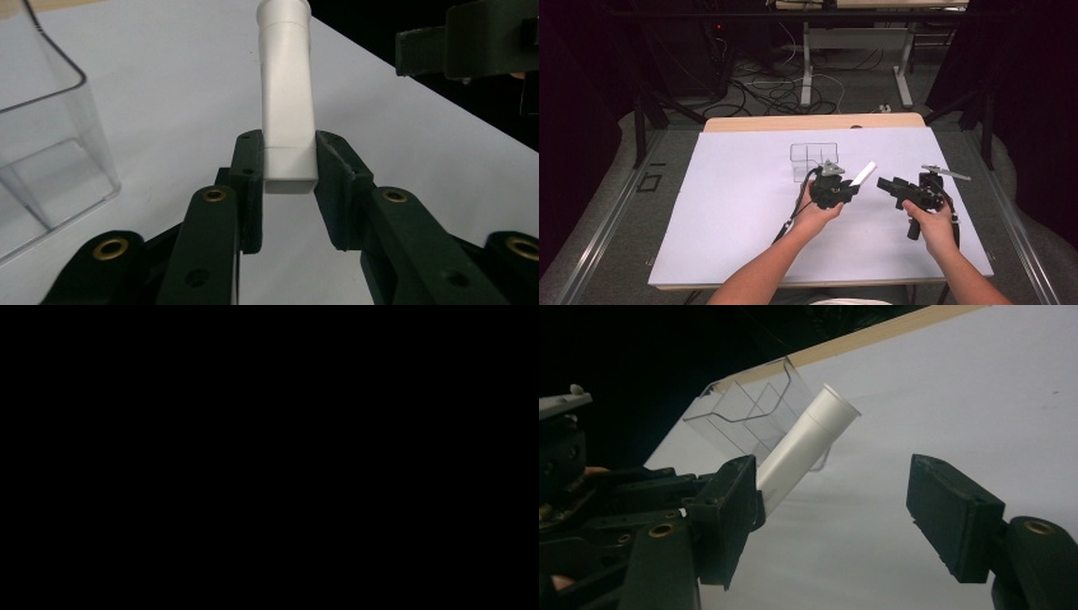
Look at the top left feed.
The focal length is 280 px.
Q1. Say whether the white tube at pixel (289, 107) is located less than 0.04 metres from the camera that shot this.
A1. No

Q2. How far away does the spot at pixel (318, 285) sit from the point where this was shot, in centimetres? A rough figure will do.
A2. About 17 centimetres

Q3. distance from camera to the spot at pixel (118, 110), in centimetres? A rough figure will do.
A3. About 21 centimetres

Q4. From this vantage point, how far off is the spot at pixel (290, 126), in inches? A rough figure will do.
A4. About 4 inches

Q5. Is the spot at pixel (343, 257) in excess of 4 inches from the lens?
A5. Yes

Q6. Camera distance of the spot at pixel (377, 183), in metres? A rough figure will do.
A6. About 0.23 metres

